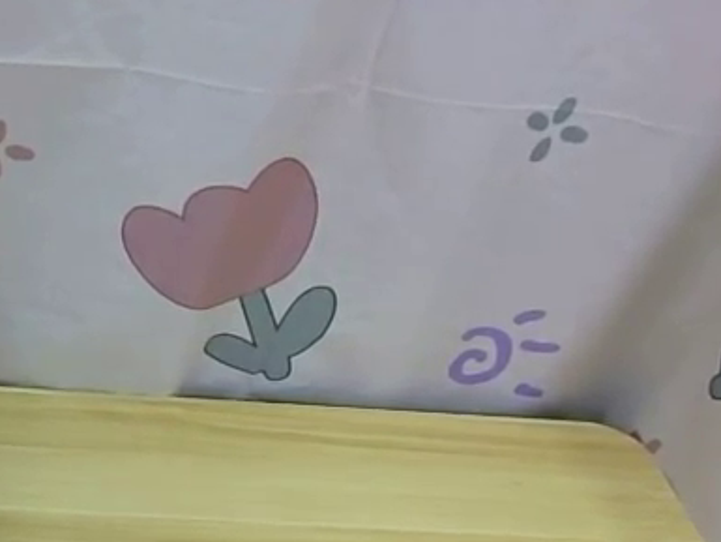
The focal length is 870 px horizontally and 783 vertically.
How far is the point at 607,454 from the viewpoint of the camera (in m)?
0.837

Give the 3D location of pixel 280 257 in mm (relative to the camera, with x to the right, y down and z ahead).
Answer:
(-59, -13, 681)

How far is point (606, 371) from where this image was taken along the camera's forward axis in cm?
84.7

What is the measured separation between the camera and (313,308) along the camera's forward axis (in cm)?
72.8

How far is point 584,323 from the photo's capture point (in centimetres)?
80.4

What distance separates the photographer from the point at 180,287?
0.650m

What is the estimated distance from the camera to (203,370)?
0.726 meters

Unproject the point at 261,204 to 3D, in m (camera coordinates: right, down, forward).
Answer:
(-0.069, -0.053, 0.638)

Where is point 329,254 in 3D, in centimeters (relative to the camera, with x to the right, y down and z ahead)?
(-2.4, -1.4, 69.7)

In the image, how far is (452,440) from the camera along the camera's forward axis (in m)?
0.791

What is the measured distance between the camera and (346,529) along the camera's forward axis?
0.648 metres

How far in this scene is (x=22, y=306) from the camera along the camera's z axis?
0.629 m
